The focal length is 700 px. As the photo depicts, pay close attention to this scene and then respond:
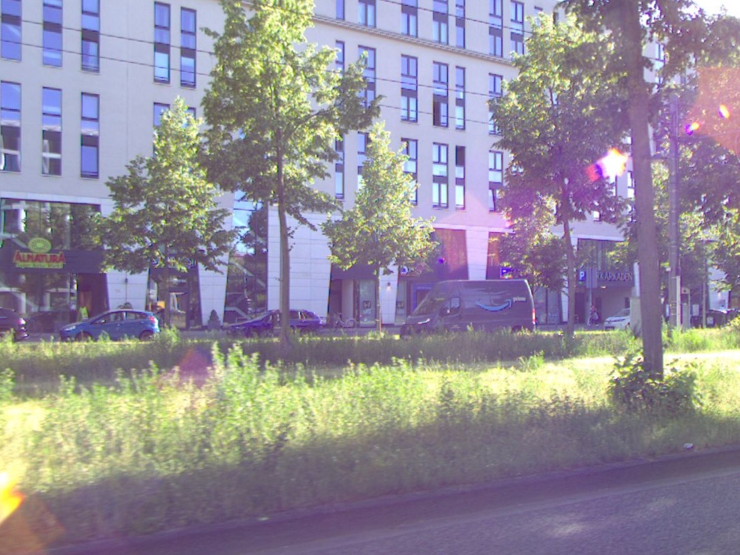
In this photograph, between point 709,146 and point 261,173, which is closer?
point 261,173

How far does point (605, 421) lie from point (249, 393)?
3.46 metres

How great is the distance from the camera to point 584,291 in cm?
6110

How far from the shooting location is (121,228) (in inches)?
1027

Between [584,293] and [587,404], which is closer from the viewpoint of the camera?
[587,404]

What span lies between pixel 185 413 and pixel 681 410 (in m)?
5.25

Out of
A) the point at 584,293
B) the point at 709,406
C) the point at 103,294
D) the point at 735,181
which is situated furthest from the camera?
the point at 584,293

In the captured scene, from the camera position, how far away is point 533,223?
38.1m

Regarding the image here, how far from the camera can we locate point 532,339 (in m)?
19.3

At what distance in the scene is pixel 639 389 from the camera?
7.90m

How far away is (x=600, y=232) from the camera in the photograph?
196 ft

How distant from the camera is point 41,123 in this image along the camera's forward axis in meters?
41.1

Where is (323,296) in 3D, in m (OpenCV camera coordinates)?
(-3.06, 1.23, 46.24)

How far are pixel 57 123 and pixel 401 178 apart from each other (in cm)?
2193

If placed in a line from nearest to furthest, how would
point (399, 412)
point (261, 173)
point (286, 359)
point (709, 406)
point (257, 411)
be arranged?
point (257, 411), point (399, 412), point (709, 406), point (286, 359), point (261, 173)

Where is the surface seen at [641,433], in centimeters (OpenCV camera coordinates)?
(248, 137, 641)

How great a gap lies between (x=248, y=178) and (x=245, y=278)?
2974cm

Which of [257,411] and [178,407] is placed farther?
[178,407]

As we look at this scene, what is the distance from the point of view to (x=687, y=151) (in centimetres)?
3080

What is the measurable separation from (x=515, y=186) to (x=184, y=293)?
25168 millimetres

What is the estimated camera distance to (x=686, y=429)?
678 centimetres

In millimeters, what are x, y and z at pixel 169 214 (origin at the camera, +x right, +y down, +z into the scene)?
(-8197, -2463, 28763)

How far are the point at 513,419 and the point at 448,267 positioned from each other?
45554 mm
